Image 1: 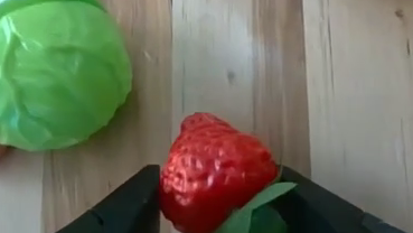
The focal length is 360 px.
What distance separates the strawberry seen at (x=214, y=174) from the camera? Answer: 3.4 inches
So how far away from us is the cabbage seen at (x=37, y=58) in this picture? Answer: 3.2 inches
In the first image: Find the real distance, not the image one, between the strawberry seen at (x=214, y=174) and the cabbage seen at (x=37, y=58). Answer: 1.9 inches
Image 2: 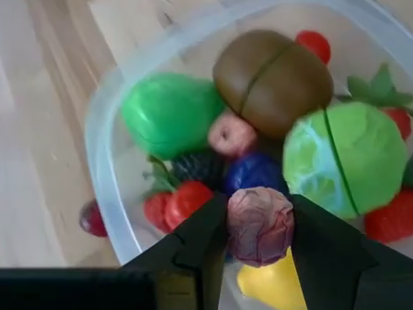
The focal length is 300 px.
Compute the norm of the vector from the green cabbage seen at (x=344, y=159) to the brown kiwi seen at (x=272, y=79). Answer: 2.1 inches
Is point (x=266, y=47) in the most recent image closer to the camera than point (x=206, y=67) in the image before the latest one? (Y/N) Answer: N
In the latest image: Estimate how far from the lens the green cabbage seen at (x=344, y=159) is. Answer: 4.3 inches
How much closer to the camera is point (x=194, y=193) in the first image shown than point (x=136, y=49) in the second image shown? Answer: 5.8 inches
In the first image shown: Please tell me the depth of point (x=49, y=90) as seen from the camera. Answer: 3.3 inches
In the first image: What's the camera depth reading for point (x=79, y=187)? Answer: 4.5 inches
